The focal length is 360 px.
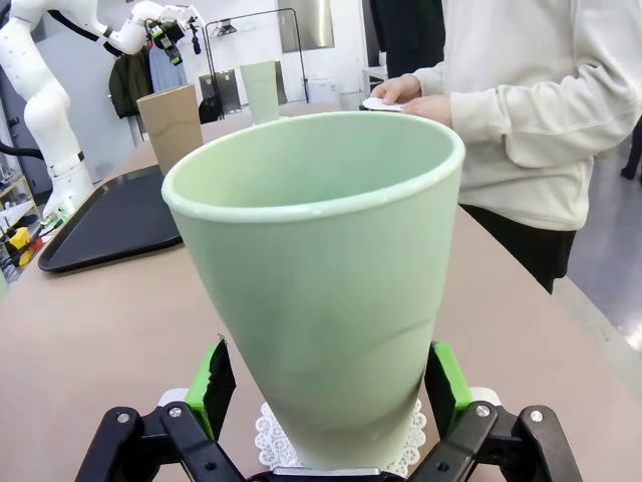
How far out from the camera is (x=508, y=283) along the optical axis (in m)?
0.27

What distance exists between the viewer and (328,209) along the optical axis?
67 millimetres

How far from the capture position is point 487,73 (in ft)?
1.53

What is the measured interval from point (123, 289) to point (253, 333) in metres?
0.31

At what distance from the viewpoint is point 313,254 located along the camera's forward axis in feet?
0.23

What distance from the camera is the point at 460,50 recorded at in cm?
50.7

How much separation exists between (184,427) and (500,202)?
53.2cm

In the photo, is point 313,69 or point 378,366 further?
point 313,69

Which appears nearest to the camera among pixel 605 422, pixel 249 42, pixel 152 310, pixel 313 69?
pixel 605 422

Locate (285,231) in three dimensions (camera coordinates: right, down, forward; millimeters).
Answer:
(-8, -4, 69)

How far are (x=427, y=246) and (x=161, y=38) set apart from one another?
100.4cm

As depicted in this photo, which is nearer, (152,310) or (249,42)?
(152,310)

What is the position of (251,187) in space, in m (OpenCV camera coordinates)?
(-0.029, -0.024, 0.136)

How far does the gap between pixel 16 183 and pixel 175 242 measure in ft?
11.10

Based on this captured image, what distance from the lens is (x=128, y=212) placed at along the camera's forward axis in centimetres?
50.3

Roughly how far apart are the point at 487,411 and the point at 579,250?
7.231 ft

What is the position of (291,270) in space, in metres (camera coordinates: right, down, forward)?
(-0.007, 0.004, 0.074)

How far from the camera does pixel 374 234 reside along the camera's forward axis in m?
0.07

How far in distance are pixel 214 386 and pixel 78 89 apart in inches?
186.11

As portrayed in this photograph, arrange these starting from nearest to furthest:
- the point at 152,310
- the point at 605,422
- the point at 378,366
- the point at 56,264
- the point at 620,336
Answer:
1. the point at 378,366
2. the point at 605,422
3. the point at 152,310
4. the point at 56,264
5. the point at 620,336

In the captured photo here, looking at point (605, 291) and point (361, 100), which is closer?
point (605, 291)

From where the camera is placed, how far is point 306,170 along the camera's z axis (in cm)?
14.4

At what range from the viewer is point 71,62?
313.1 cm
